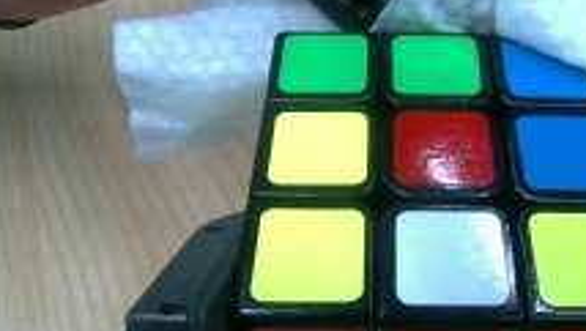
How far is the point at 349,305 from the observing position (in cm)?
6.5

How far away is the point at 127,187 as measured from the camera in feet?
0.717

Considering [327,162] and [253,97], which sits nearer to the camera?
[327,162]

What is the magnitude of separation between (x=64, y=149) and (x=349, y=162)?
179 millimetres

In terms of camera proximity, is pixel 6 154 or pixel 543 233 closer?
pixel 543 233

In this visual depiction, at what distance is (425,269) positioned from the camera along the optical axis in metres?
0.067

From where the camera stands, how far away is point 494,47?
92mm

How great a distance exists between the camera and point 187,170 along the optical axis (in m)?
0.221

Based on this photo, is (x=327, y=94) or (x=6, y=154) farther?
(x=6, y=154)

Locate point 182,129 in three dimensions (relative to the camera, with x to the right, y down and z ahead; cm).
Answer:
(-2.3, -0.7, 13.1)

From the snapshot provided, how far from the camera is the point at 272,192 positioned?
0.251 feet

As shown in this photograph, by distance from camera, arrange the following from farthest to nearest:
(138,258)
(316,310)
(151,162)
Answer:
(151,162), (138,258), (316,310)

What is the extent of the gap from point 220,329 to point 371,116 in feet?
0.119

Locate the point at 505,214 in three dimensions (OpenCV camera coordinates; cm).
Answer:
(2.7, 0.6, 7.2)

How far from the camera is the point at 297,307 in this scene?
0.066 meters

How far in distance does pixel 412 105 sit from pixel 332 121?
0.46 inches

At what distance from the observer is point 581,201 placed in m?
0.071

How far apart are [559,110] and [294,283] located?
4.6 cm

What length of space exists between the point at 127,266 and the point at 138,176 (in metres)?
0.038

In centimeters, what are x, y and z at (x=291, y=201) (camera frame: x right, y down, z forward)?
(0.0, 0.5, 7.5)

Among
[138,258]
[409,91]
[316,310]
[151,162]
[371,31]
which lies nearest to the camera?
[316,310]

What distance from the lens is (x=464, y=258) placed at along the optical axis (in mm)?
67

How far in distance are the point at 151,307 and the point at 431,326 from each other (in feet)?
0.099
